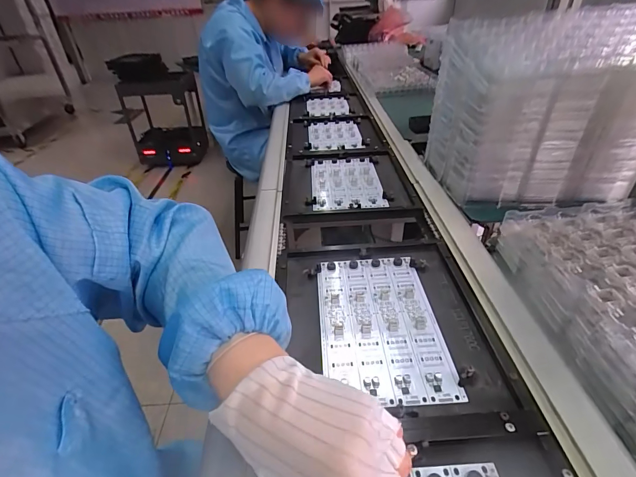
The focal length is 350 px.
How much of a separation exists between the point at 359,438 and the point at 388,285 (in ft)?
0.86

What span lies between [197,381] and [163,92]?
2.58 m

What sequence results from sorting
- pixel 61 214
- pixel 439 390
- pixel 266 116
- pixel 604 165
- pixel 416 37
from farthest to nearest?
pixel 416 37 > pixel 266 116 > pixel 604 165 > pixel 439 390 > pixel 61 214

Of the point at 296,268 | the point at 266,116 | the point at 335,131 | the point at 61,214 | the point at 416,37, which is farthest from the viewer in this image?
the point at 416,37

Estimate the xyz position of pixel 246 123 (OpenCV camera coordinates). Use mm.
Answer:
(-283, -457, 1404)

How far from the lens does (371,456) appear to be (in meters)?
0.20

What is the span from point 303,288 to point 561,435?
0.29m

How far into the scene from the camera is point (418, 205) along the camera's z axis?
1.943ft

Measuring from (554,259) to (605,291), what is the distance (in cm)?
6.0

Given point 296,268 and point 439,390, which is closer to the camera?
point 439,390

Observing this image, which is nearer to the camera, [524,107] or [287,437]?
[287,437]

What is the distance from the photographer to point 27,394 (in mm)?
200

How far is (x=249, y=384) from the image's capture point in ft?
0.73

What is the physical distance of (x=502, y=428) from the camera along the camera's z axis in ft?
0.96

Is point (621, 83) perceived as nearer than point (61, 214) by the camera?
No

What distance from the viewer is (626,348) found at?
0.30m

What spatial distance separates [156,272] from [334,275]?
23.5 centimetres

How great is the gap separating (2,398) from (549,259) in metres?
0.47

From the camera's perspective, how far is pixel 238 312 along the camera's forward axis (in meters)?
0.25

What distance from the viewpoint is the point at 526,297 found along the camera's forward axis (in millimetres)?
403

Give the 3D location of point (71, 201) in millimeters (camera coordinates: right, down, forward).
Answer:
(-187, -28, 268)

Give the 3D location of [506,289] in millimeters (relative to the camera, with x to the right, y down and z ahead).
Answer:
(229, 62, 427)

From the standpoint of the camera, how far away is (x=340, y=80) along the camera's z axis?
146.8cm
